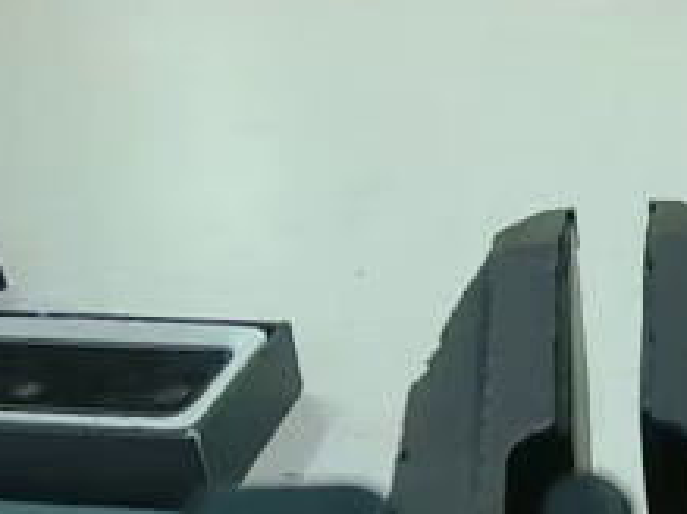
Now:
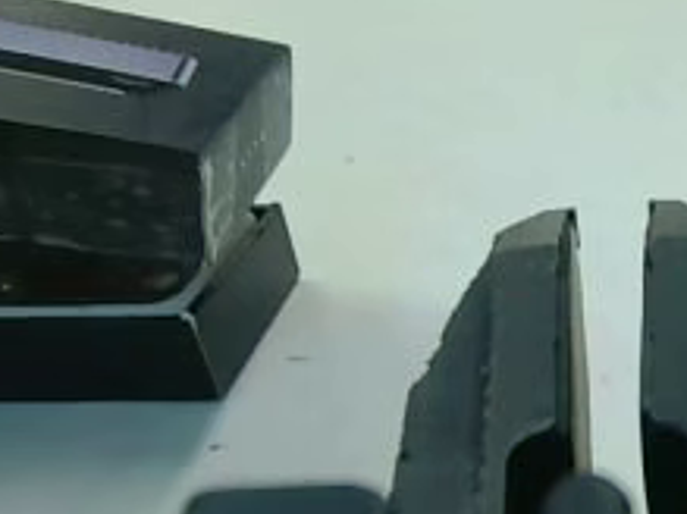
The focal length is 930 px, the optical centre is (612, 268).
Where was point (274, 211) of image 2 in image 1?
[283, 328]
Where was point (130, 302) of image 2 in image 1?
[140, 415]
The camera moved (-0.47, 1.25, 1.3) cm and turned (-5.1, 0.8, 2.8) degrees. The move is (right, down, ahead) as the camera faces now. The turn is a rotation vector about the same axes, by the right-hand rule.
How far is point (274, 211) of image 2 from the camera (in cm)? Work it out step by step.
Same point in image 1: (283, 328)
Lens distortion: small
With the camera's turn undone = (283, 328) rotated by (5.1, -0.8, -2.8) degrees = (270, 262)
Shift in y = 262 − 211 = 51 px
Pixels from centre = 262 − 268 = -6 px
Depth = (focal length × move down − pixels from centre × move ahead) / shift = (930 × 1.25 − (-6) × 1.3) / 51 = (1162.5 − (-7.8)) / 51 = 1170.3 / 51 = 22.9 cm
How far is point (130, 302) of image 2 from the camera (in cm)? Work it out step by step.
Same point in image 1: (140, 415)
Lens distortion: small
With the camera's turn undone = (140, 415) rotated by (5.1, -0.8, -2.8) degrees = (135, 355)
Shift in y = 355 − 302 = 53 px
Pixels from centre = 355 − 268 = 87 px
Depth = (focal length × move down − pixels from centre × move ahead) / shift = (930 × 1.25 − 87 × 1.3) / 53 = (1162.5 − 113.1) / 53 = 1049.4 / 53 = 19.8 cm
